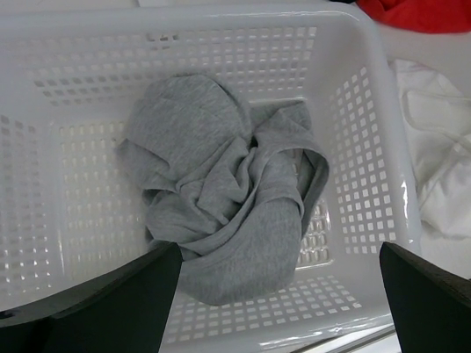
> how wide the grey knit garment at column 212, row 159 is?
0.16 m
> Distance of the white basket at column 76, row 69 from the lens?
0.29 m
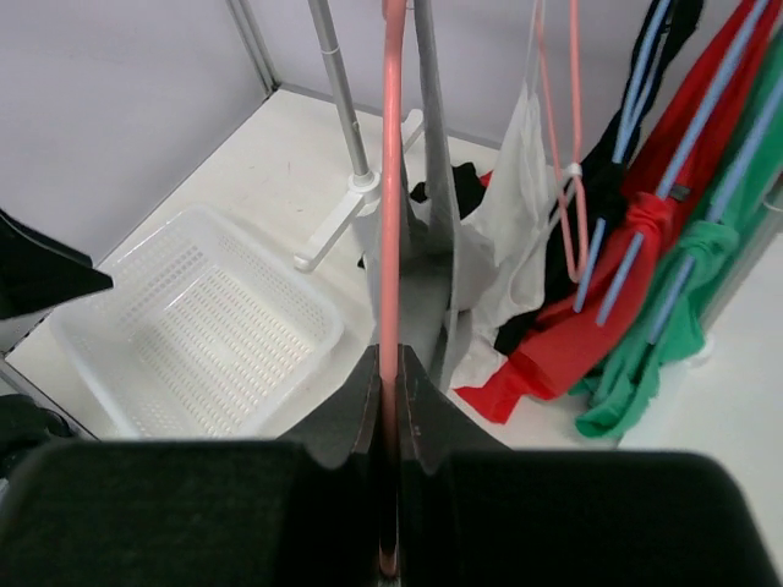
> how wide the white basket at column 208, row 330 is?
0.26 m
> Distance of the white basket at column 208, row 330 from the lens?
0.70 m
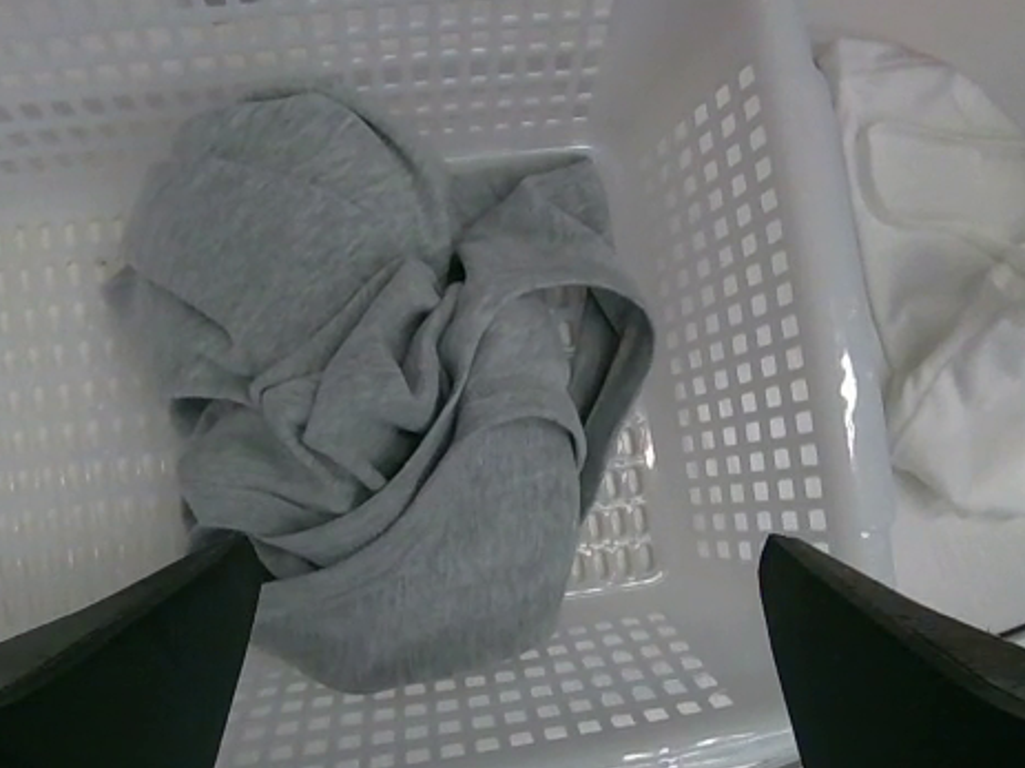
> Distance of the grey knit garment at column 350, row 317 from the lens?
0.26 m
